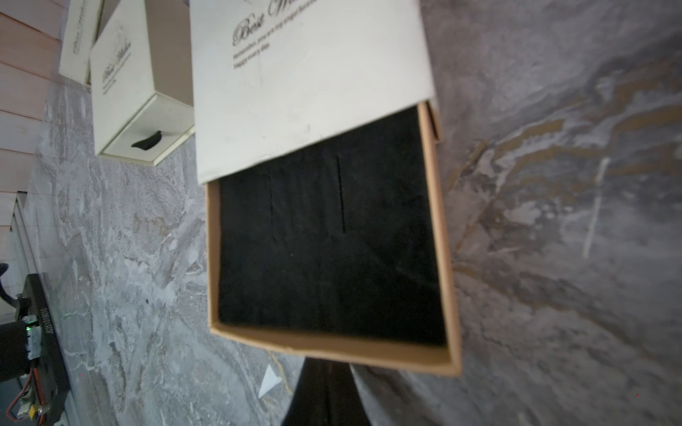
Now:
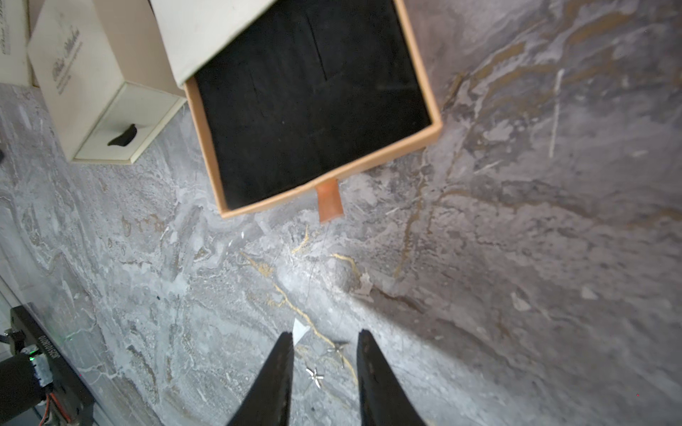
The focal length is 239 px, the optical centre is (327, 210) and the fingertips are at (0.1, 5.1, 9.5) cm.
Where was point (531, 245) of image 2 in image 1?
[551, 360]
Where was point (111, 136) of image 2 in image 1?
[136, 139]
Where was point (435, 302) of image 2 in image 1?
[423, 395]
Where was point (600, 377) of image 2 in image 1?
out of view
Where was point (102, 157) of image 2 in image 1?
[127, 155]
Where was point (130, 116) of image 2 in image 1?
[157, 124]
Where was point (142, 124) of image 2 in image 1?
[168, 132]
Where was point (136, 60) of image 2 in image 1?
[172, 75]
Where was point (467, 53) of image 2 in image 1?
[494, 120]
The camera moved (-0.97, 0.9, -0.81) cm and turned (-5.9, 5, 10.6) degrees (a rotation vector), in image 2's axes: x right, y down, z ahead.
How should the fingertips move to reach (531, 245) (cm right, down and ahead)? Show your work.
Match in image 1: (551, 360)
Lens distortion: small, but non-square pixels can throw off triangulation
Depth by eye: about 8.7 cm
Right of the camera = (x - centre x) * depth / focal length = (531 - 327) * 8.7 / 239 = 7.4 cm
Down from the camera = (y - centre y) * depth / focal length = (245 - 210) * 8.7 / 239 = 1.3 cm
Offset = (right, down, depth) - fingertips = (7.4, 1.3, 8.7) - (0.1, 5.1, 9.5) = (7.3, -3.8, -0.8) cm
Would closing now pinch that exact spot? no
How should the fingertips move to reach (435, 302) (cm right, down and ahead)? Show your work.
Match in image 1: (423, 395)
Lens distortion: small, but non-square pixels can throw off triangulation
Depth by eye: about 10.3 cm
Right of the camera: about 4.7 cm
Down from the camera: about 3.7 cm
Offset = (right, down, depth) - fingertips = (4.7, 3.7, 10.3) - (0.1, 5.1, 9.5) = (4.6, -1.4, 0.8) cm
Would closing now pinch that exact spot? maybe
